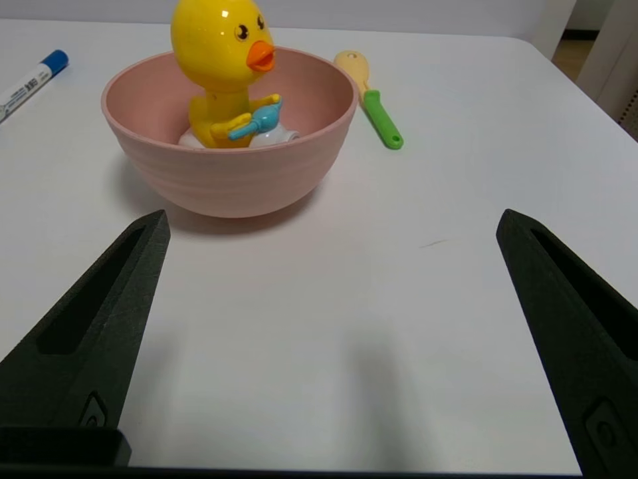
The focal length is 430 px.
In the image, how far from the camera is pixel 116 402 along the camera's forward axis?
8.1 cm

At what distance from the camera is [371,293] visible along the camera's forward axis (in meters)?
0.25

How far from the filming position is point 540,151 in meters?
0.38

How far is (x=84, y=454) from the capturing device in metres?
0.05

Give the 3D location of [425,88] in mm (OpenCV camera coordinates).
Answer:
(111, -159, 462)

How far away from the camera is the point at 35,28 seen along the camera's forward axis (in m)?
0.53

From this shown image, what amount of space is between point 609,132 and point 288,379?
0.39 metres

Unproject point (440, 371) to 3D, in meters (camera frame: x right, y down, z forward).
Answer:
(0.059, 0.065, 0.214)

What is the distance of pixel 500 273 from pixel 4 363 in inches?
10.08

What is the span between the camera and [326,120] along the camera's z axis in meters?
0.30

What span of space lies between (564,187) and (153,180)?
0.977ft

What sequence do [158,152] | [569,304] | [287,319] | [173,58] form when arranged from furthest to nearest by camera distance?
[173,58], [287,319], [158,152], [569,304]

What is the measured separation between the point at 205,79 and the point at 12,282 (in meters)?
0.16

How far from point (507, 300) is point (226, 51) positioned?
20.7cm

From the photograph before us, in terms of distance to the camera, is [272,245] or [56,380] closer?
[56,380]

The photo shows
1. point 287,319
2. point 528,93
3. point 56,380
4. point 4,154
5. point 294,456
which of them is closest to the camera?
point 56,380

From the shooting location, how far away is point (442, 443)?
18.8 cm

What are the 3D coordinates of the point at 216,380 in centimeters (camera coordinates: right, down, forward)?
(-4.9, 6.7, 20.1)

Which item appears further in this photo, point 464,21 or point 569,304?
point 464,21

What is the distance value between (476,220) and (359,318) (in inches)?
4.86

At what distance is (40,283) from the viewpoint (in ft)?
0.77

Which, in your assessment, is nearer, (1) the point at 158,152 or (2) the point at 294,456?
(2) the point at 294,456

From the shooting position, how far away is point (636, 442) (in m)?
0.07
